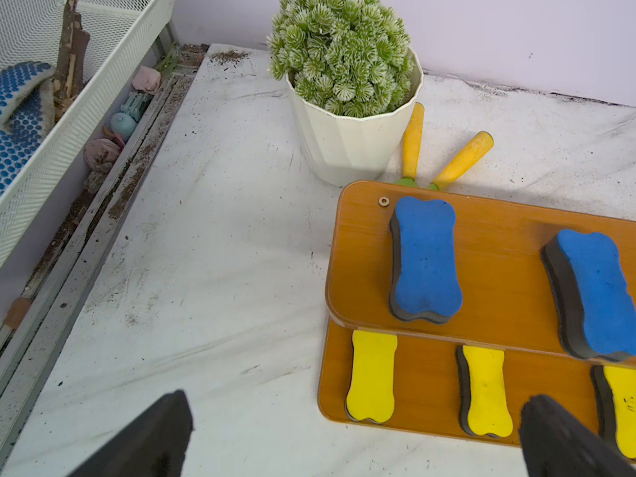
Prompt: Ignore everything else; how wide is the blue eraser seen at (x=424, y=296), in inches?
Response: 1.4 in.

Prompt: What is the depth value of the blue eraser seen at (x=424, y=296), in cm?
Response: 18.7 cm.

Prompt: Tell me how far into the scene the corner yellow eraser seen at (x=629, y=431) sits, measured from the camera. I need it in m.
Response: 0.286 m.

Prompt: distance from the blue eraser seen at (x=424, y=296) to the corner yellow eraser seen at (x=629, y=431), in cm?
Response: 24.8 cm.

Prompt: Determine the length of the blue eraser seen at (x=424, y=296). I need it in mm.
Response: 68 mm.

